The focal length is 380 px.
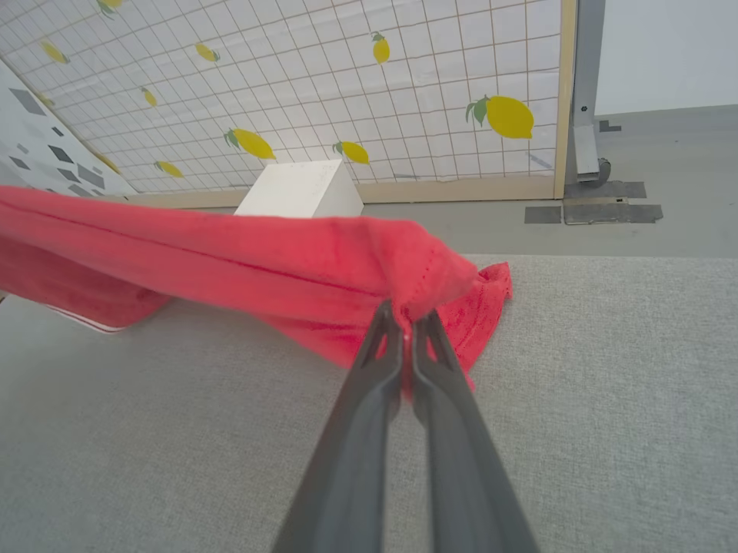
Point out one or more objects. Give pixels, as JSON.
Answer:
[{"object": "red garment", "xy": [206, 260]}]

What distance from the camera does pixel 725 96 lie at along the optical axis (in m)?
0.67

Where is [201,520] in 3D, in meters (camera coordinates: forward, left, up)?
(0.251, 0.109, -0.159)

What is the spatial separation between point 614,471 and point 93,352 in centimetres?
45.9

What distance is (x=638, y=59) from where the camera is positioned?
26.20 inches

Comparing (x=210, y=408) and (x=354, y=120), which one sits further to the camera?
(x=354, y=120)

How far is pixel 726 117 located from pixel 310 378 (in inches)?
37.95

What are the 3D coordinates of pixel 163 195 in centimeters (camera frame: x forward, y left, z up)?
(124.3, 65.4, 26.0)

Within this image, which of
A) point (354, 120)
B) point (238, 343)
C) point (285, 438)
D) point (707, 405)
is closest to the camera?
point (707, 405)

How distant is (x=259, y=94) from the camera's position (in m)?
0.80

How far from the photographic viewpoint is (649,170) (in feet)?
2.42

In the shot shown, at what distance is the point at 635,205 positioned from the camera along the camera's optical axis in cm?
70.0

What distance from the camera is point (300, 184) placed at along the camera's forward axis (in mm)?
871

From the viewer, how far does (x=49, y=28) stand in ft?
2.68

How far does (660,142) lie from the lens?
0.77 m

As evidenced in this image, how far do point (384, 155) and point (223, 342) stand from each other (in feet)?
2.01

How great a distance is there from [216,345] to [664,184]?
2.763ft

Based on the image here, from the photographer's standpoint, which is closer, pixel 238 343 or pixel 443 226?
pixel 238 343
